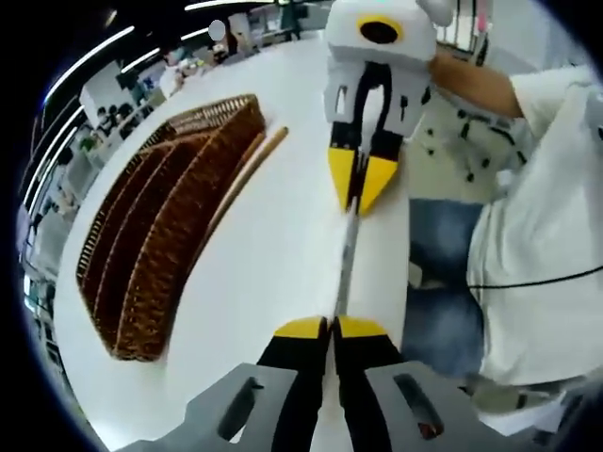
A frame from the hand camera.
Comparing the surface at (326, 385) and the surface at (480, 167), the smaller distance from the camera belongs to the surface at (326, 385).
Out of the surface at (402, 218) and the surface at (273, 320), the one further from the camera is the surface at (402, 218).
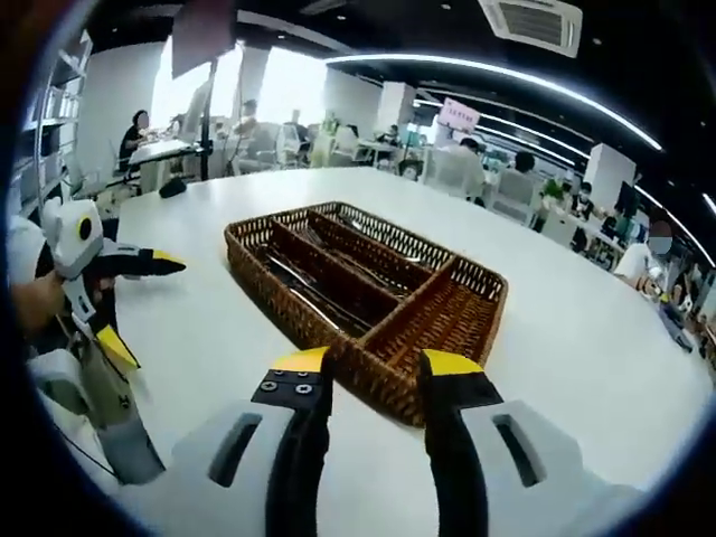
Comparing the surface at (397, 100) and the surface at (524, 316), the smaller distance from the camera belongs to the surface at (524, 316).
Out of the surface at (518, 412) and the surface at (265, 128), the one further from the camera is the surface at (265, 128).
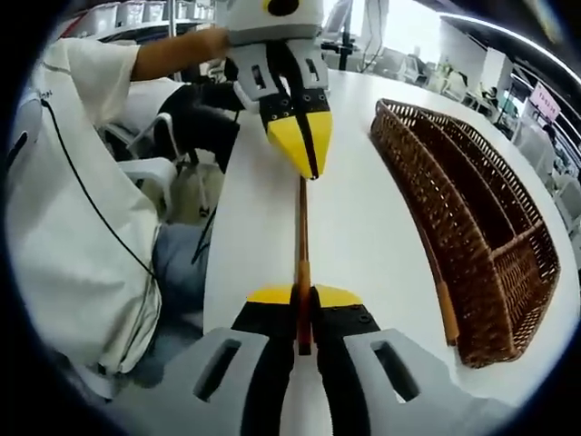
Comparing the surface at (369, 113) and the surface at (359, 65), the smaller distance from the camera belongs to the surface at (369, 113).
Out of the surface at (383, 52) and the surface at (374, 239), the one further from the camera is the surface at (383, 52).
